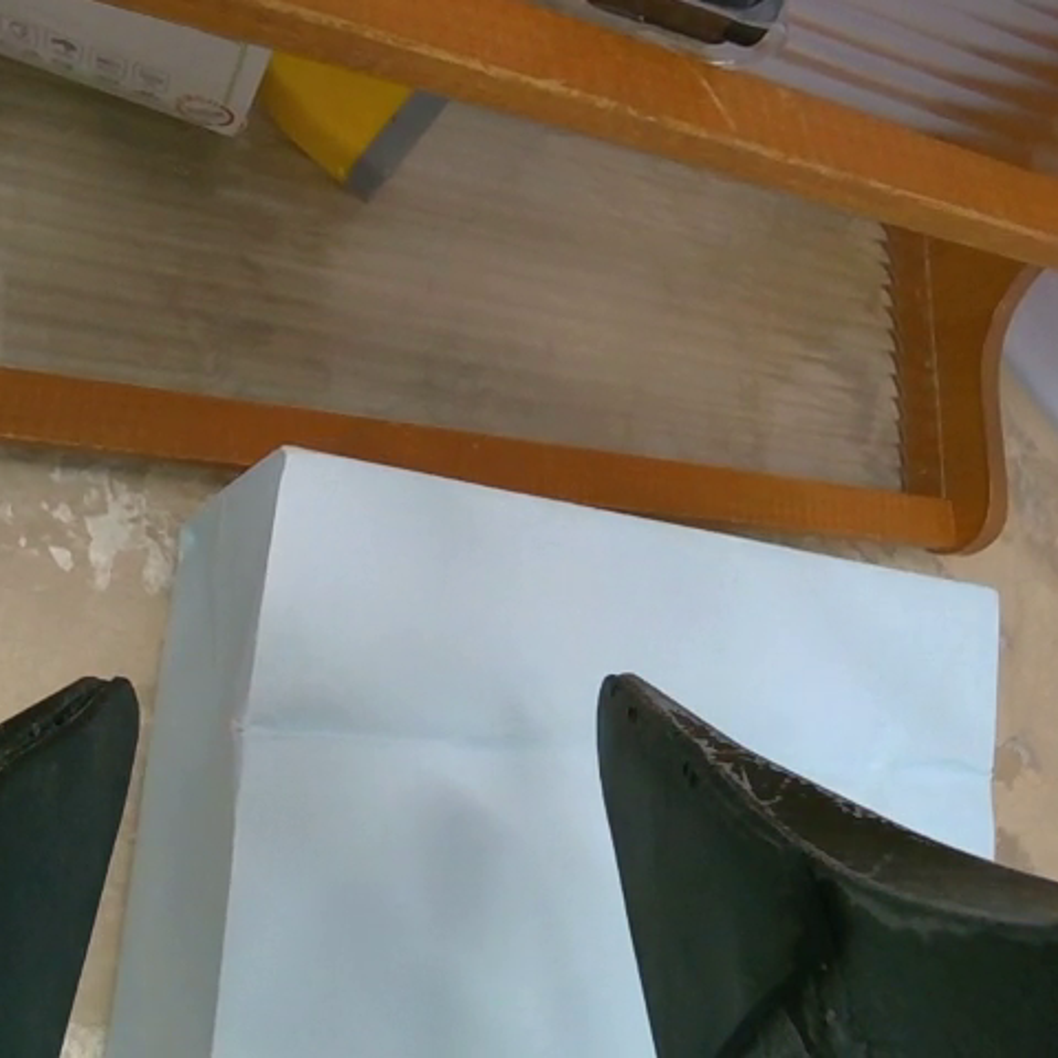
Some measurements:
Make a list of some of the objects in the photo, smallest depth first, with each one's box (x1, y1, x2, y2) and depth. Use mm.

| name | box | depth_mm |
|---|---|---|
| white box | [108, 452, 998, 1058] | 190 |
| yellow object | [260, 55, 445, 198] | 293 |

